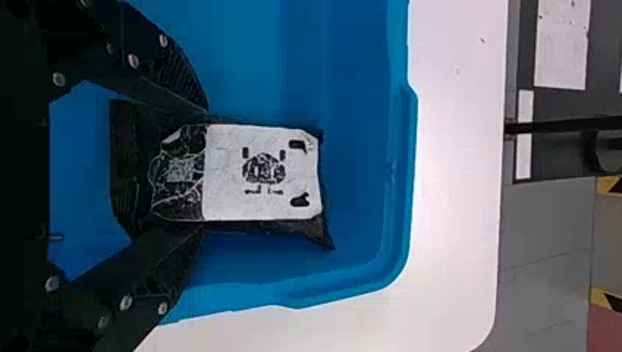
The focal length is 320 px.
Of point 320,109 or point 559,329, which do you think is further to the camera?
point 559,329

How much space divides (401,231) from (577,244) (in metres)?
2.070

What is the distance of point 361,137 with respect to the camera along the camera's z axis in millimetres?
208

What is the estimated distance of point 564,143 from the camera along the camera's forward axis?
160.2cm

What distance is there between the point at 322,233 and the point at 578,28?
6.656 feet

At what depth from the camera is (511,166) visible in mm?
1448

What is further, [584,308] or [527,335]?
[584,308]

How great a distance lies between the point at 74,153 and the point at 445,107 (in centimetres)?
28.5

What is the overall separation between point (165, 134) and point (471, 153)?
0.273 metres

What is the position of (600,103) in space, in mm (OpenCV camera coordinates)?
(1527, -383, 1691)

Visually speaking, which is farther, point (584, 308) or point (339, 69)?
point (584, 308)

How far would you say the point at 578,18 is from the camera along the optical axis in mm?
1555

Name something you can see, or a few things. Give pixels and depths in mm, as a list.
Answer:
- bin (352, 59): 211 mm

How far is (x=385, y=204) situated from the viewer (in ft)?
0.643

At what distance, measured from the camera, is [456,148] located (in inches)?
11.91

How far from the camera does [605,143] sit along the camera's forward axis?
5.514 ft

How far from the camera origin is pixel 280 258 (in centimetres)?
19.3

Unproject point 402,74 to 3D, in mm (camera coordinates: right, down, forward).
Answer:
(53, -61, 192)
